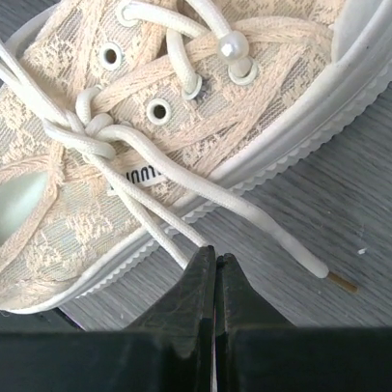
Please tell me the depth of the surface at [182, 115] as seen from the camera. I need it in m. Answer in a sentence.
In this image, the depth of the surface at [182, 115] is roughly 0.135 meters.
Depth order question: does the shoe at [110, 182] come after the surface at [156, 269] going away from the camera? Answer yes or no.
no
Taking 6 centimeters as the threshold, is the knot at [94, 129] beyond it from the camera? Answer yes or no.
yes
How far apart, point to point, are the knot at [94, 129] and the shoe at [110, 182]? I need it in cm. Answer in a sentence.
In the real scene, the knot at [94, 129] and the shoe at [110, 182] are separated by 1.9 centimeters, point to point.
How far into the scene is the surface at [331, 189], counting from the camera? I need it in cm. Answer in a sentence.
From the viewpoint of this photo, the surface at [331, 189] is 16.5 centimeters away.
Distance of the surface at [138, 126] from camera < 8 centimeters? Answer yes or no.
no
